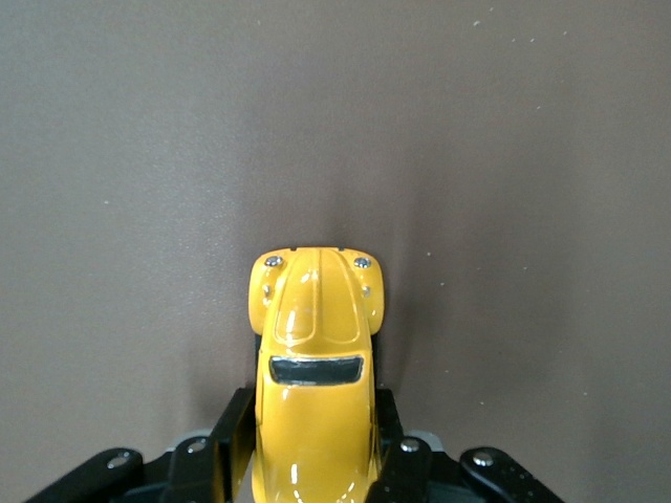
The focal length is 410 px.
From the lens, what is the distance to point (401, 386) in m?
0.17

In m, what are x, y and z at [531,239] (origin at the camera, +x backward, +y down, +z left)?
(-0.165, -0.007, -0.079)

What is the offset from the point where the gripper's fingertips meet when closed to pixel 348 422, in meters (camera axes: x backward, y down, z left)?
(0.041, -0.012, -0.013)

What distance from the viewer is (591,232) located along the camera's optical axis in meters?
0.17

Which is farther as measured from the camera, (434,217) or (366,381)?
(434,217)

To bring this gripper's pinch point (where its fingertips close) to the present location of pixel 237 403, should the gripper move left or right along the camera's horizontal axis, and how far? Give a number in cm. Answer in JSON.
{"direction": "left", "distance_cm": 2.6}

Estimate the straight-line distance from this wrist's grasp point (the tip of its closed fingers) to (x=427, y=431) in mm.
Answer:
48

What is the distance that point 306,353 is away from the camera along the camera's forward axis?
12.5 cm

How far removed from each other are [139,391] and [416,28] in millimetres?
177

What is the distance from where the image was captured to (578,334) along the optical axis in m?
0.17

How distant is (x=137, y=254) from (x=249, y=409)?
0.236 ft

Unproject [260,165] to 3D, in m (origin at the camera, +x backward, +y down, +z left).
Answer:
(-0.155, -0.035, 0.030)

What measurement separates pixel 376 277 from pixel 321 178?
1.78 inches

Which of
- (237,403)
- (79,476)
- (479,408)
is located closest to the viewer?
(79,476)

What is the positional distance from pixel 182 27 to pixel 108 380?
137 mm

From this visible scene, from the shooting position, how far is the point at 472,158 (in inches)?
6.35

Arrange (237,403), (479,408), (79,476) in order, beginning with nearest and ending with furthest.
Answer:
1. (79,476)
2. (237,403)
3. (479,408)

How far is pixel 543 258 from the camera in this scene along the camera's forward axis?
0.545ft

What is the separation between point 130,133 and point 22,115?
0.04 metres

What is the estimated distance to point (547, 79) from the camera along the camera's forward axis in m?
0.16

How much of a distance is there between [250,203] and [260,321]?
46mm

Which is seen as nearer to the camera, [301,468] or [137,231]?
[301,468]

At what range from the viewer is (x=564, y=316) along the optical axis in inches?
6.63

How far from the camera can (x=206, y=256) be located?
0.511 ft

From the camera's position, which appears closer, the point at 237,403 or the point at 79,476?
the point at 79,476

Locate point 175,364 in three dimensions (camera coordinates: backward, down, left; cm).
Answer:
(-15.8, 4.2, 6.4)
